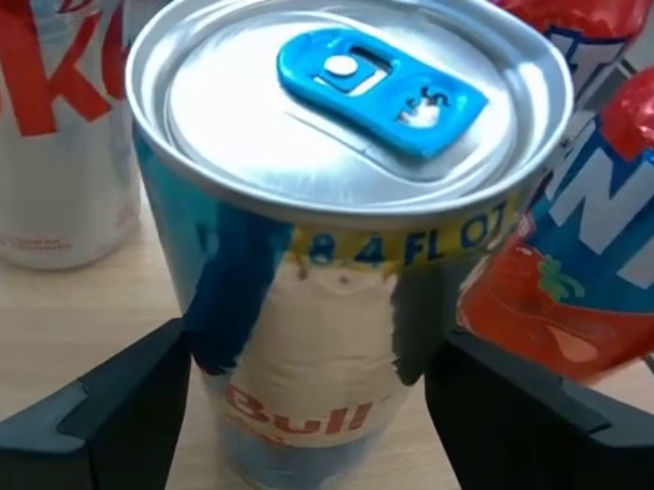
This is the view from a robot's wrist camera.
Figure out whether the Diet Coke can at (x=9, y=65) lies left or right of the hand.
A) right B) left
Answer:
B) left
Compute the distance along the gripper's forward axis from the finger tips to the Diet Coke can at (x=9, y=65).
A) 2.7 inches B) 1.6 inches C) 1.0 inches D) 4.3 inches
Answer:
C) 1.0 inches
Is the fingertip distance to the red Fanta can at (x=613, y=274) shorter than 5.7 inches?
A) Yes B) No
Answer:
A) Yes
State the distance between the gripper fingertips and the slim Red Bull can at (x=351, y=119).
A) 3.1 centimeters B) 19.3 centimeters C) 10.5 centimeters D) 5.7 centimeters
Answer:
D) 5.7 centimeters
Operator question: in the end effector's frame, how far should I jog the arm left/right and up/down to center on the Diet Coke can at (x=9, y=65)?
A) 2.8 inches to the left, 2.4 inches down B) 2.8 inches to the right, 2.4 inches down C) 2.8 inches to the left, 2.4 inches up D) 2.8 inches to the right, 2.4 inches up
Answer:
C) 2.8 inches to the left, 2.4 inches up
